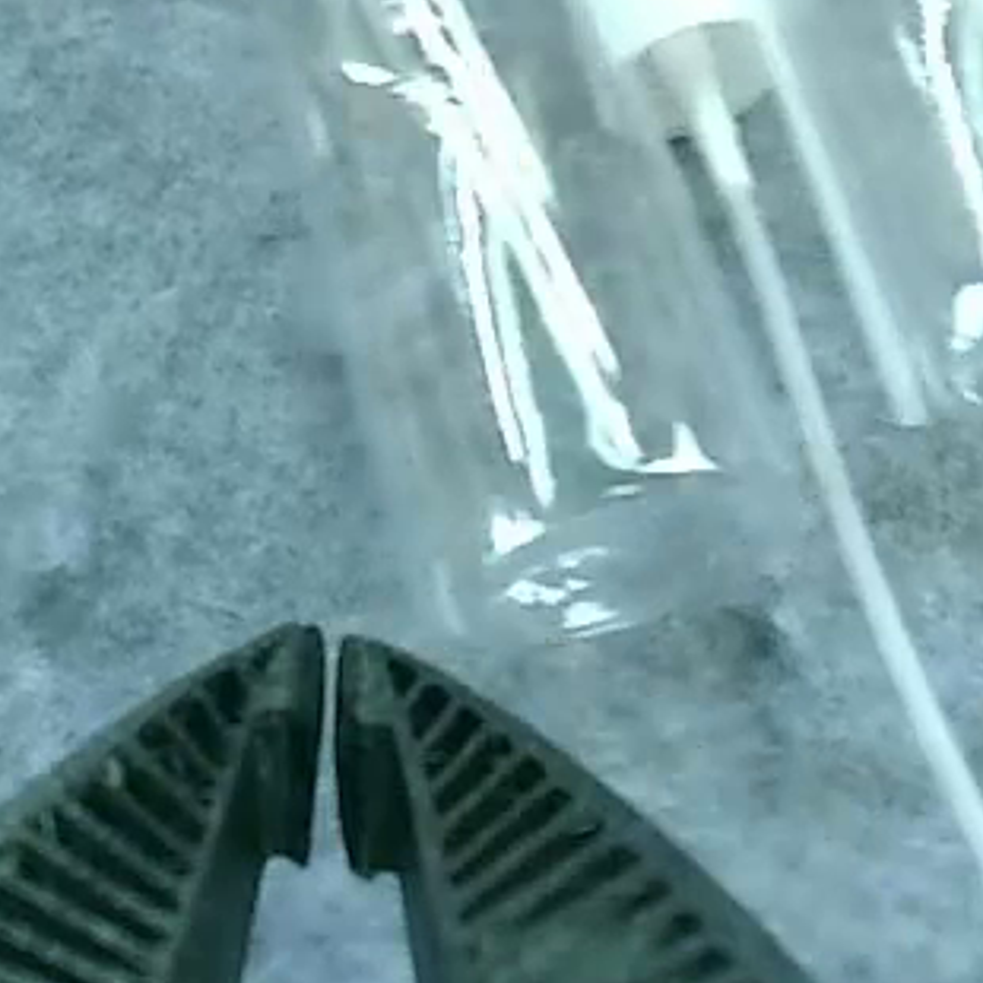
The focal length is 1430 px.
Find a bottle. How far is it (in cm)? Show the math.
Position in the image: (572, 426)
Endpoints: (327, 268), (664, 145)
Apparent span = √((664 − 327)² + (268 − 145)²) = 359 px
True span ≈ 4.7 cm
Distance = focal length × true span ÷ apparent span = 1430 × 4.7 ÷ 359 = 18.7 cm
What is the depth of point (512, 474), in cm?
16.9
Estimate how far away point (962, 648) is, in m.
0.156
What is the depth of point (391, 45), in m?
0.198
